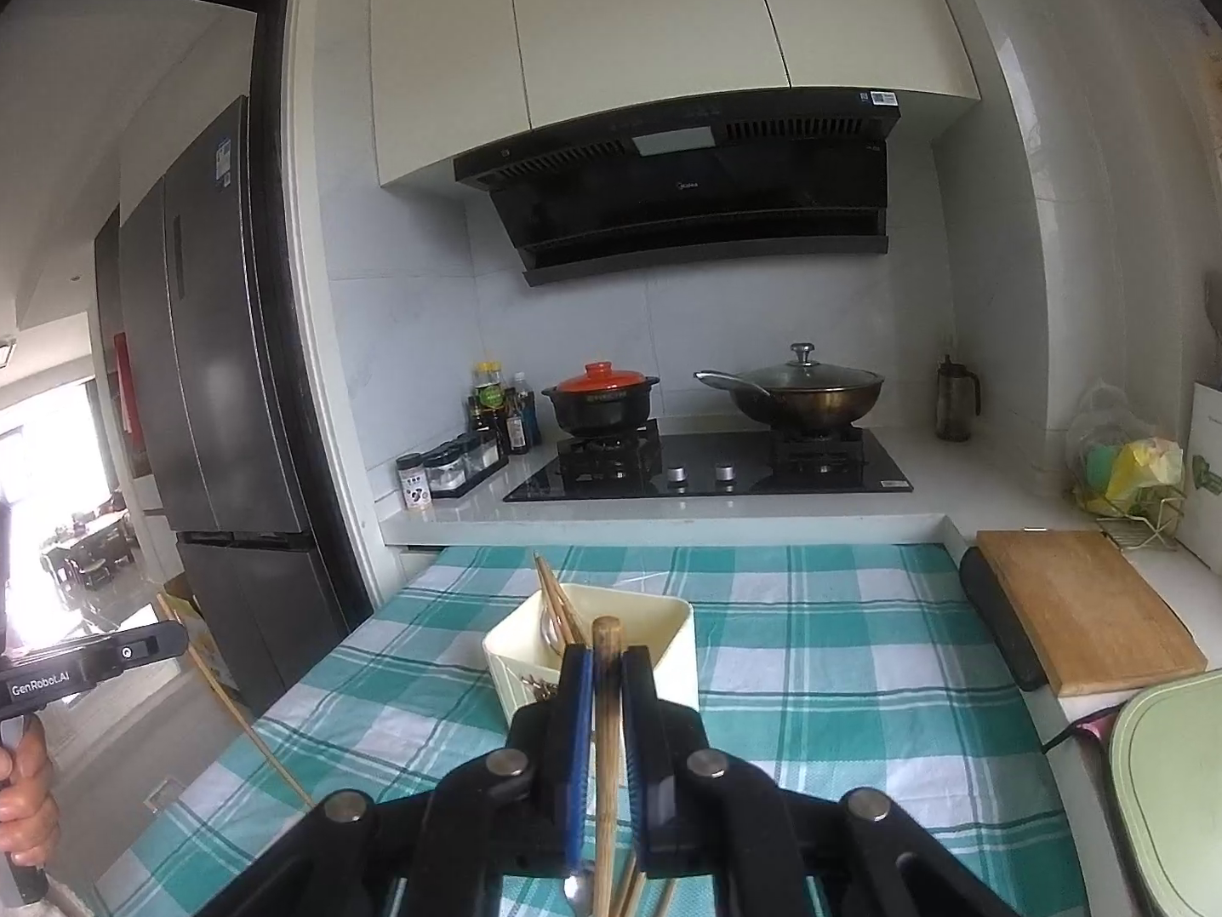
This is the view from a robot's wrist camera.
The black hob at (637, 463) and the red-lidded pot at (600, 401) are 14.7cm apart.
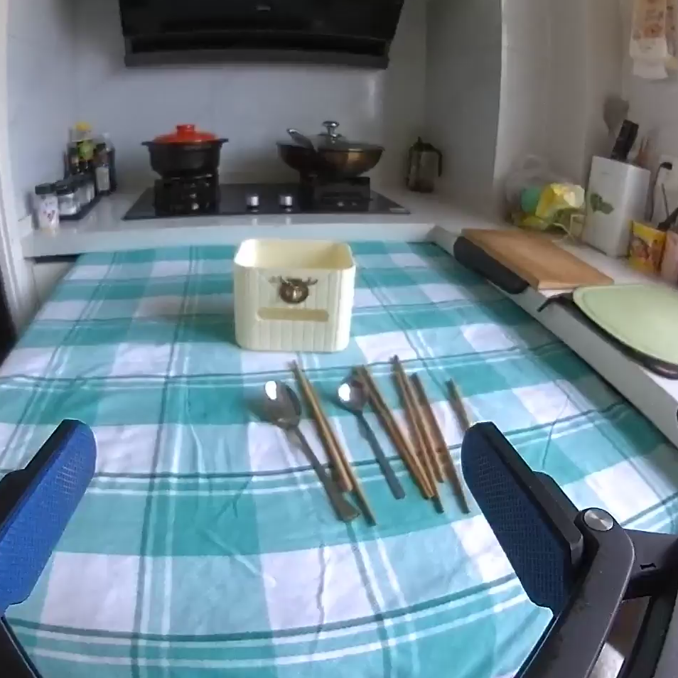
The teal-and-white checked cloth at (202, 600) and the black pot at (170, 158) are 109.1cm apart.
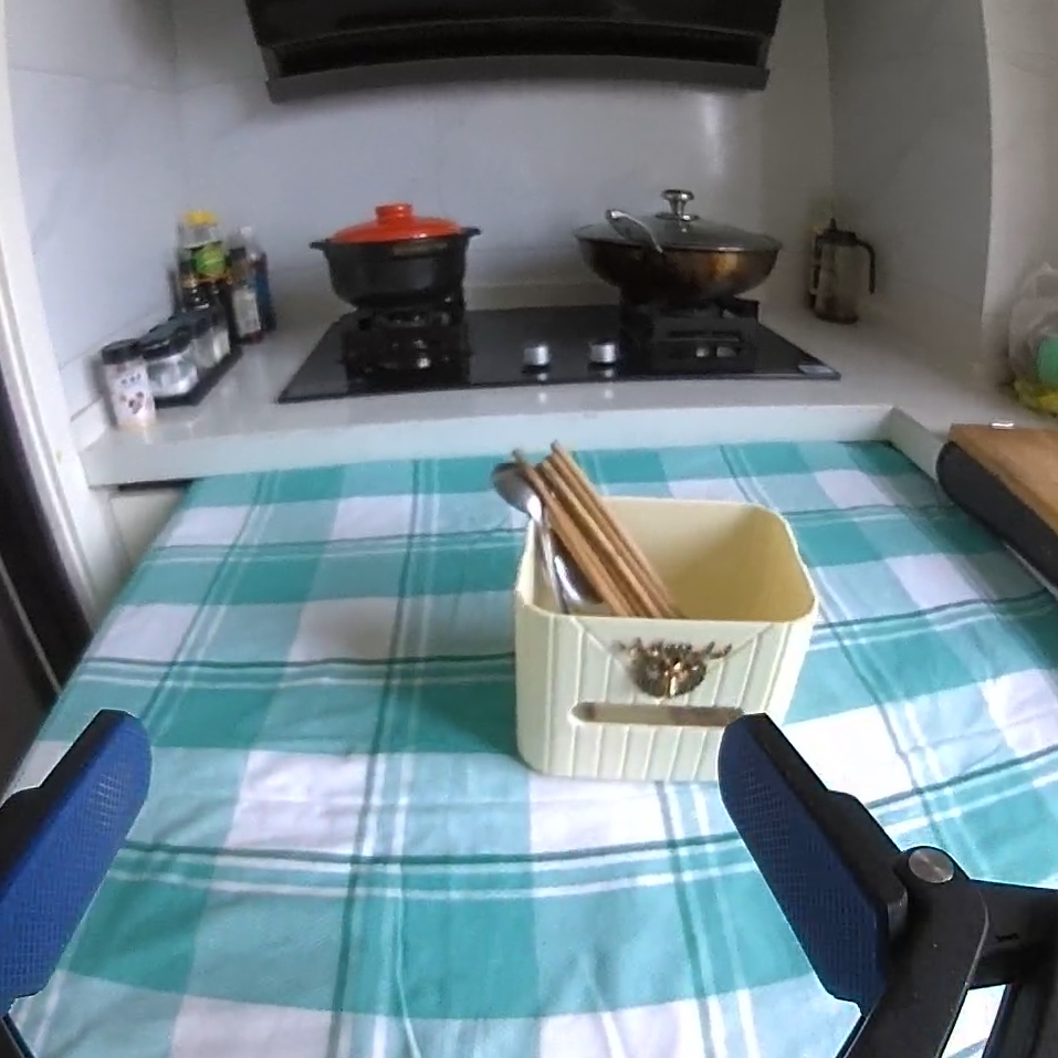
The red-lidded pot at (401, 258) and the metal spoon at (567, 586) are 63.8cm apart.
